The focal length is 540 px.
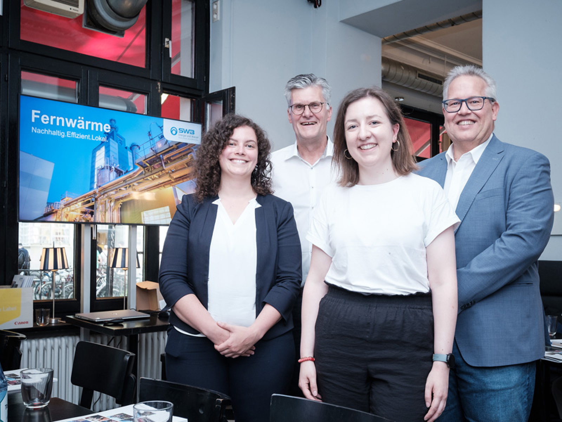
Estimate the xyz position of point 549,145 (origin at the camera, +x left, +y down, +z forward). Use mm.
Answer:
(-2047, -502, 4104)

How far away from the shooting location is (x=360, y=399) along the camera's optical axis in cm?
152

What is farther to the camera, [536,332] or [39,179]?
[39,179]

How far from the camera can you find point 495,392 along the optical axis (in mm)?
1619

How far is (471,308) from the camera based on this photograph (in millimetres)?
1680

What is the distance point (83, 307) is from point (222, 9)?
2.74 metres

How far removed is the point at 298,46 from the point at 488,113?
3603 millimetres

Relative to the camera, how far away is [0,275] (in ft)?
12.2

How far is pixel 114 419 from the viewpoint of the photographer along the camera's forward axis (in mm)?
1480

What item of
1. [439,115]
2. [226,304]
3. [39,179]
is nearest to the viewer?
[226,304]

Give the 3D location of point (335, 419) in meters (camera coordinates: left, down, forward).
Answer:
(-0.13, 0.50, 1.31)

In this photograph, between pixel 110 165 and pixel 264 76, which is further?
pixel 264 76

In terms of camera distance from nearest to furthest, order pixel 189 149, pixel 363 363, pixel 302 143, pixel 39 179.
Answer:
pixel 363 363
pixel 302 143
pixel 39 179
pixel 189 149

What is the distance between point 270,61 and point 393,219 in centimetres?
366

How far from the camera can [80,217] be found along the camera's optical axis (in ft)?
12.0

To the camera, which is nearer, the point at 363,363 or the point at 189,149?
the point at 363,363

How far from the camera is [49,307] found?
13.2 feet

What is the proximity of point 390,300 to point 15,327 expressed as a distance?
2.82 meters

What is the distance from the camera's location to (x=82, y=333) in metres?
3.70

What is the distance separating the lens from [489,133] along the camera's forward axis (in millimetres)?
1826

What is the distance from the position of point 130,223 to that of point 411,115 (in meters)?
5.61

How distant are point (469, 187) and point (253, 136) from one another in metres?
0.88

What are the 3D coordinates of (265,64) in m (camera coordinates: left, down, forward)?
(0.14, -1.32, 4.89)
